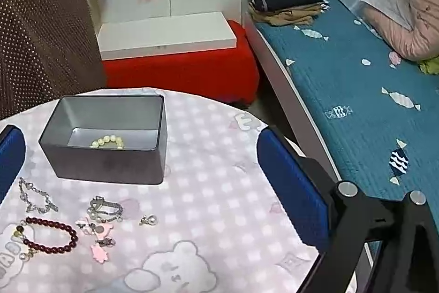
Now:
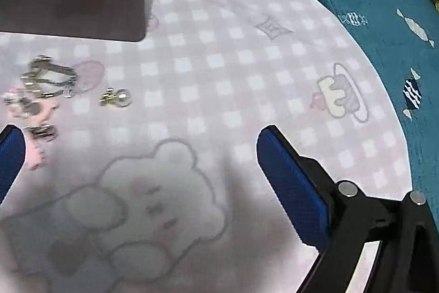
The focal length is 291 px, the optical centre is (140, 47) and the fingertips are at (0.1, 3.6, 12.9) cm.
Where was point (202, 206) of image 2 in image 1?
[203, 274]
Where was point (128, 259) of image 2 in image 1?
out of view
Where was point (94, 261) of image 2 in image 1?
out of view
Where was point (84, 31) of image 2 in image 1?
[122, 178]
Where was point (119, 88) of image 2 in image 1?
[149, 215]
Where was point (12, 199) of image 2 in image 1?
[91, 280]
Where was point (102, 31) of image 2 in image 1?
[135, 178]
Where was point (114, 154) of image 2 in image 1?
[150, 251]
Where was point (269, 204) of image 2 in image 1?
[243, 270]
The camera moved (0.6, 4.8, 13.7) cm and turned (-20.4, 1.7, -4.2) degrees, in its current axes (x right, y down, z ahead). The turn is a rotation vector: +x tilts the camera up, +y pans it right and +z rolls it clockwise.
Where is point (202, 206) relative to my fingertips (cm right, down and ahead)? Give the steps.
In image 1: (203, 274)
Lens distortion: too large to triangulate
Depth ≈ 14.0 cm
Right of the camera ≈ 3.5 cm
Down from the camera ≈ 8.8 cm
Offset = (right, down, depth) − fingertips = (3.5, 8.8, 14.0) − (0.1, 3.6, 12.9) = (3.4, 5.2, 1.1) cm
Between the fingers? no
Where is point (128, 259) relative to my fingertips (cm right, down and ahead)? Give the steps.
In image 1: out of view, so can't triangulate
Depth ≈ 12.3 cm
Right of the camera ≈ -0.6 cm
Down from the camera ≈ 11.2 cm
Offset = (right, down, depth) − fingertips = (-0.6, 11.2, 12.3) − (0.1, 3.6, 12.9) = (-0.7, 7.6, -0.6) cm
Between the fingers? no
